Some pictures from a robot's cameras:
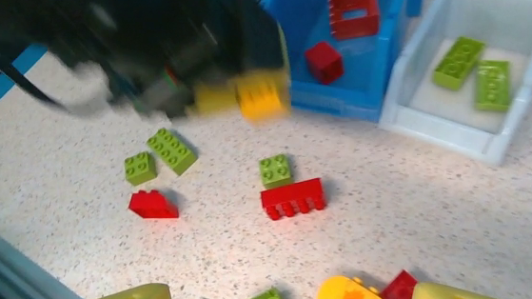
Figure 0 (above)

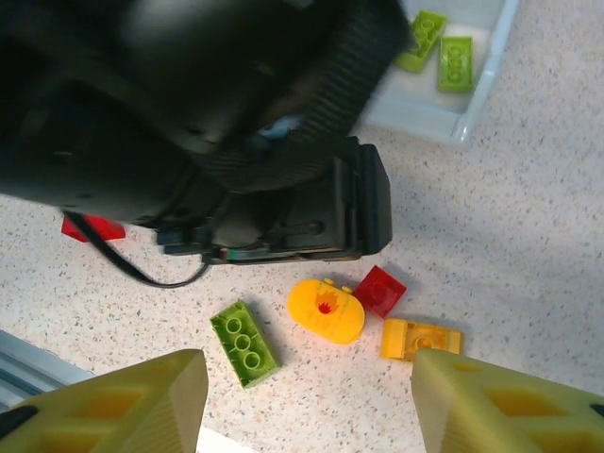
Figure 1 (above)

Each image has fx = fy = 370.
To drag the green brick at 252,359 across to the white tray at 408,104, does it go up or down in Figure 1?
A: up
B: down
A
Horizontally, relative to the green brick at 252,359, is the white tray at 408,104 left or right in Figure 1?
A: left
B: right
B
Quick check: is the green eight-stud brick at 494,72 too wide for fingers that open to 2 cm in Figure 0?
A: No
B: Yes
B
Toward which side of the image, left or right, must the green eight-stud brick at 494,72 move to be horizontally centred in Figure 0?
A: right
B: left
B
